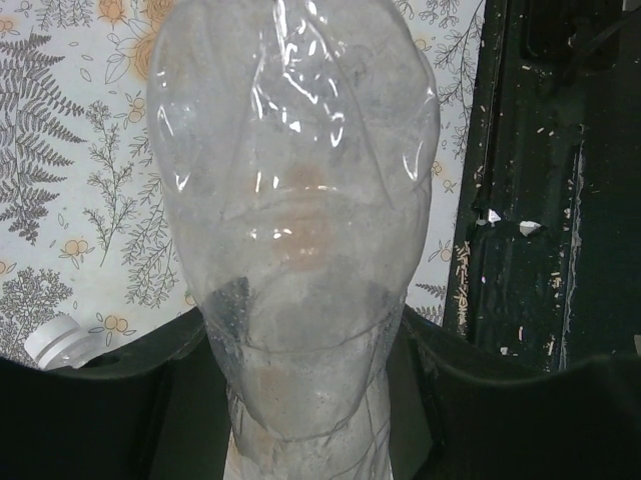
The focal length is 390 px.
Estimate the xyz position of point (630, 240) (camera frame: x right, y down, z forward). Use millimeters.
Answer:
(232, -2, 284)

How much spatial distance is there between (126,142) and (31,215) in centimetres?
8.6

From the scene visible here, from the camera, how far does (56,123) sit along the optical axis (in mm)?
285

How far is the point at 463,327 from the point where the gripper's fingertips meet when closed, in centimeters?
18.2

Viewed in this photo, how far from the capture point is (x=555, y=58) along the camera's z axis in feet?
0.970

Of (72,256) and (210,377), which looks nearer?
(210,377)

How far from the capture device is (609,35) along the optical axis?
29.5cm

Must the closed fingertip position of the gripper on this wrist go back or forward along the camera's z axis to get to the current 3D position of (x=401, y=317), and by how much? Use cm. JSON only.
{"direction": "back", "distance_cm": 4.2}

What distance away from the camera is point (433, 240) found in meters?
0.281

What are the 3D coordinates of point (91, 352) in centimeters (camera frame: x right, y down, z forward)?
(-13.8, 6.8, 24.2)

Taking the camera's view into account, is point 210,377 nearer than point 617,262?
Yes

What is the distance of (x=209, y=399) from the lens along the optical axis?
10.4cm

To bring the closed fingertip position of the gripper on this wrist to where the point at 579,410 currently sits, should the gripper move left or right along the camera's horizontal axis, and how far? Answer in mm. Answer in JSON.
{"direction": "right", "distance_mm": 28}

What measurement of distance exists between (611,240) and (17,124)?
0.443m

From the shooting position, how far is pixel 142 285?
0.276m

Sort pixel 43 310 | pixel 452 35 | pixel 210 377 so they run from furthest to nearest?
pixel 452 35 > pixel 43 310 > pixel 210 377

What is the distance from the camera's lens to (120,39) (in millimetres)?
291

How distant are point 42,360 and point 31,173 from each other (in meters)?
0.139

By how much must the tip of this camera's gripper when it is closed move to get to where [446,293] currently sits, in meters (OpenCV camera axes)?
(0.096, 0.017, 0.128)

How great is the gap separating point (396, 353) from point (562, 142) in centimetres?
26.8

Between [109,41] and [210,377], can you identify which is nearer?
[210,377]

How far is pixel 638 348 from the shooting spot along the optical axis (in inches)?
10.94

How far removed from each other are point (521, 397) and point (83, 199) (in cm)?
30.6

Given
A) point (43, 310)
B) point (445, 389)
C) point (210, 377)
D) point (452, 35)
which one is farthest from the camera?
point (452, 35)

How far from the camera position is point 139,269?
277 millimetres

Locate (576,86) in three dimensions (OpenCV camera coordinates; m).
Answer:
(0.200, -0.119, 0.294)

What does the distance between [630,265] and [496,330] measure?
10.9cm
